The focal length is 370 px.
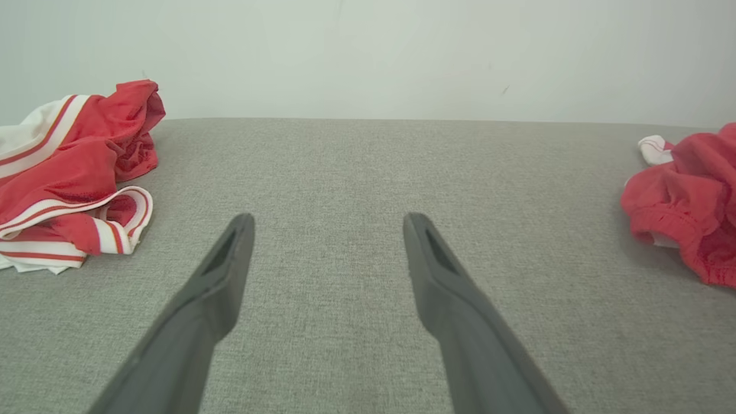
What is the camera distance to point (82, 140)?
0.28m

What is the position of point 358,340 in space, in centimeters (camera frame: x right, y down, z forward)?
(-0.5, 7.6, 20.9)

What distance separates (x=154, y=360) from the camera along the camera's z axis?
0.06 m

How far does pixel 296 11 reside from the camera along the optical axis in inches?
21.84

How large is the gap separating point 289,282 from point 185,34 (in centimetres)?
51.6

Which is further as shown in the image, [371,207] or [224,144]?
[224,144]

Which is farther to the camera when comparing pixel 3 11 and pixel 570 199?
pixel 3 11

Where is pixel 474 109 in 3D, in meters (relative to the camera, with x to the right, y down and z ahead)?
(0.178, -0.164, 0.650)

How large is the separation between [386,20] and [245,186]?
0.39 m

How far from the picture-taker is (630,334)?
0.726ft

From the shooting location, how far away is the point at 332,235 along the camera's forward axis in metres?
0.27

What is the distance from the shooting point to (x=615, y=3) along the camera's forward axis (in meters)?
0.58

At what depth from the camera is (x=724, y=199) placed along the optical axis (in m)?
0.25

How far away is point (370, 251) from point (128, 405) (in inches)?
8.27

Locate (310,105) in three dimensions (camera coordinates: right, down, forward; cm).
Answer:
(-9.8, -17.3, 63.0)

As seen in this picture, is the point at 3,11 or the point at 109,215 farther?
the point at 3,11

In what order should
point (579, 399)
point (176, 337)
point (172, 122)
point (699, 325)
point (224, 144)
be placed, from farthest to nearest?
point (172, 122)
point (224, 144)
point (699, 325)
point (579, 399)
point (176, 337)

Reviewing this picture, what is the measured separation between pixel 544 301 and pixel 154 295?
244mm

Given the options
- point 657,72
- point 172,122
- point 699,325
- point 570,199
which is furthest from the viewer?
point 657,72

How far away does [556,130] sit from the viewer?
456 millimetres

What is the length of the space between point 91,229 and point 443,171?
0.943ft

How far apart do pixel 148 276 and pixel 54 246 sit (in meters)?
0.07

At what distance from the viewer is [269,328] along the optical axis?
21.1cm
